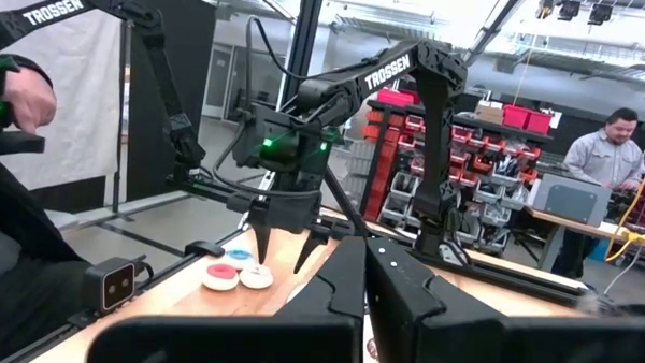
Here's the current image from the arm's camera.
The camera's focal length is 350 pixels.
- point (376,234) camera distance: 2.4 feet
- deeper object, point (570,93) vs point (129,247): point (570,93)
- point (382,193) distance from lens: 7.4 feet
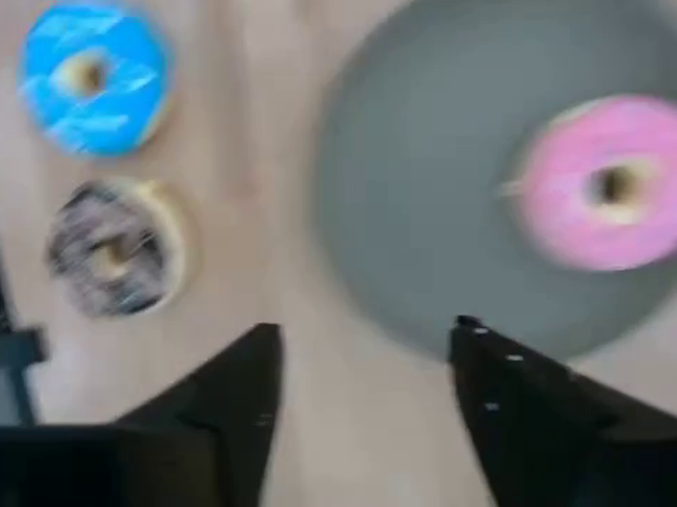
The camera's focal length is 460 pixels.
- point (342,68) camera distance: 0.8 feet
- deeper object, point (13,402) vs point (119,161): point (13,402)
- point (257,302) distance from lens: 0.9 feet
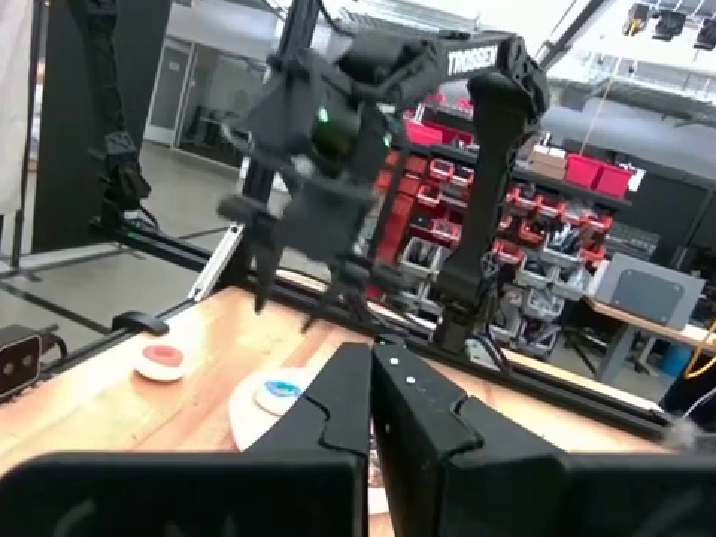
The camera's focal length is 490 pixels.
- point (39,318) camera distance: 6.2 feet
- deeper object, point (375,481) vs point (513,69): point (513,69)
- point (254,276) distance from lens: 2.5 feet
